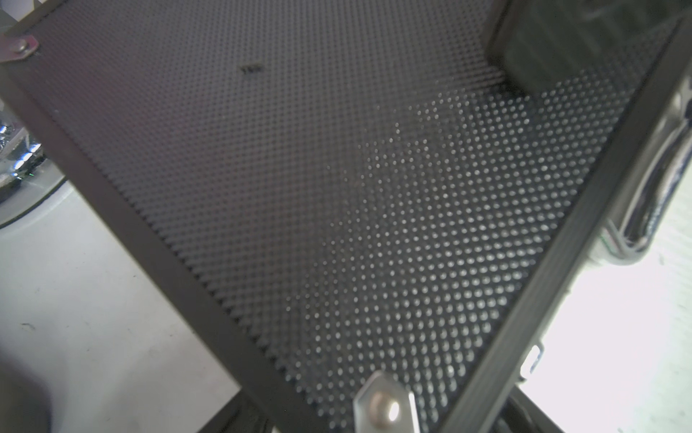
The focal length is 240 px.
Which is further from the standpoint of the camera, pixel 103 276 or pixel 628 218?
pixel 103 276

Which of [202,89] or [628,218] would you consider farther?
[628,218]

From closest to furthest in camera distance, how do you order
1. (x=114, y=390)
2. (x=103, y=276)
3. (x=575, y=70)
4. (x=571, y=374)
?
(x=575, y=70) → (x=571, y=374) → (x=114, y=390) → (x=103, y=276)

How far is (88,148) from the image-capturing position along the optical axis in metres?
0.071

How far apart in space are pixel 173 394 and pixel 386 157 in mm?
131

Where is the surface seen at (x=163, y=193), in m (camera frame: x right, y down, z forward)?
(-0.052, -0.008, 0.065)

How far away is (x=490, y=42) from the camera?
0.061 m

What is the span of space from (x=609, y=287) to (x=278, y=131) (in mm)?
134

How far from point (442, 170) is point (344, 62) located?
0.139 ft

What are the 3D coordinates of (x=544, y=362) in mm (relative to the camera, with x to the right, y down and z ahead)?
(73, 50, 93)

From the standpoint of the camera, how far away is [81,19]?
0.292ft

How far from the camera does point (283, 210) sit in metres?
0.063

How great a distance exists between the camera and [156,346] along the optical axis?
0.115m

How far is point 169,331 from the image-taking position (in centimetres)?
11.7

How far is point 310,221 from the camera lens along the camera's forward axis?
0.061 m

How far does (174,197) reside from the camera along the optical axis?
0.065 m

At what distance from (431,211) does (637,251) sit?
4.00 inches

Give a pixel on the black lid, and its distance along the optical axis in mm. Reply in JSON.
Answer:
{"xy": [336, 187], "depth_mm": 64}
